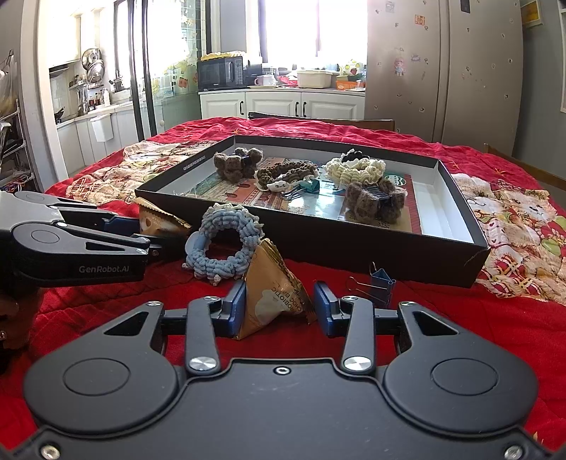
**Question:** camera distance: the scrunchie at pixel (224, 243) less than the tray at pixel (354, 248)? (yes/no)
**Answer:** no

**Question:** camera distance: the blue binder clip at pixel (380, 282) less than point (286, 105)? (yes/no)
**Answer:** yes

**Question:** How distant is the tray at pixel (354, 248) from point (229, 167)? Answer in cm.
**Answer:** 19.4 centimetres

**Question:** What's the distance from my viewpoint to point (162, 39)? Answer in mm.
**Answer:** 1599 millimetres

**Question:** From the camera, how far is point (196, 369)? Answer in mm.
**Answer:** 53 millimetres

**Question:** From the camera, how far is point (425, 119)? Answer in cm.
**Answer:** 115.9 centimetres

